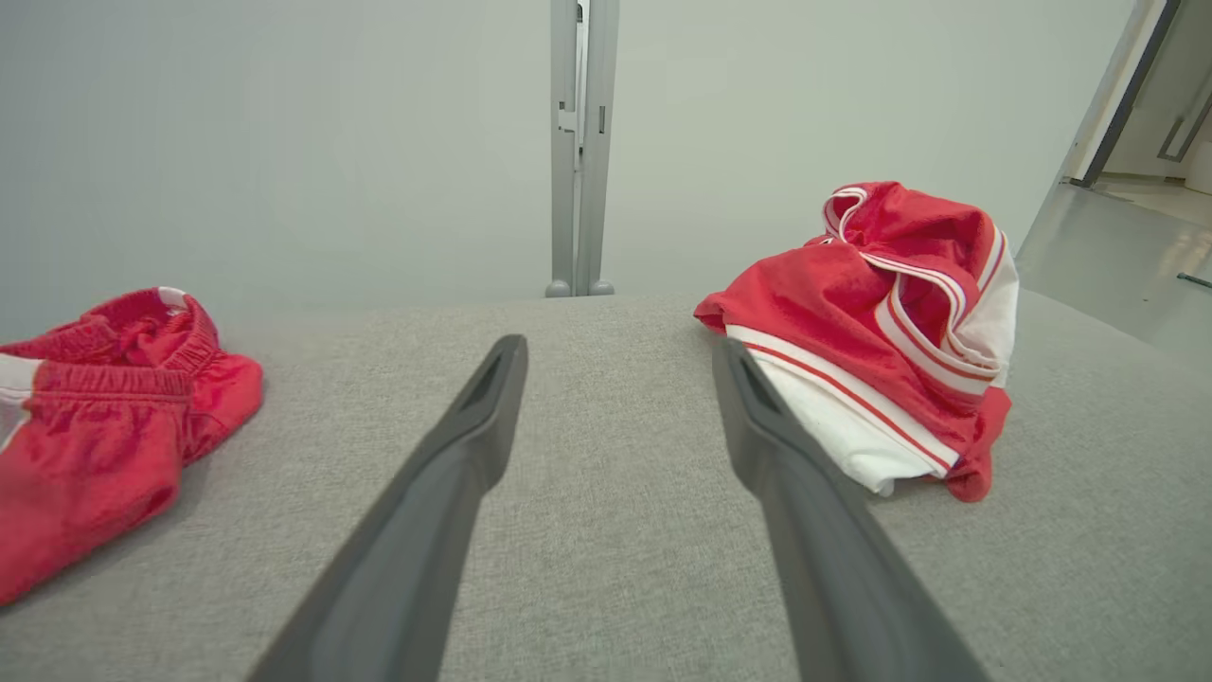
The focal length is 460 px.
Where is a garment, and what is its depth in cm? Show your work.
Pixel: (872, 321)
Edge pixels: (814, 238), (1000, 434)
Apparent size = √((1000 − 814)² + (434 − 238)²) = 270 px
Physical size ≈ 15.4 cm
Distance from the camera = focal length × physical size ÷ apparent size = 460 × 15.4 ÷ 270 = 26.2 cm
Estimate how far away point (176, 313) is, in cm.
31.2
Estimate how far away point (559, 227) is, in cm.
70.2
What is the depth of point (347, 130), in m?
0.57
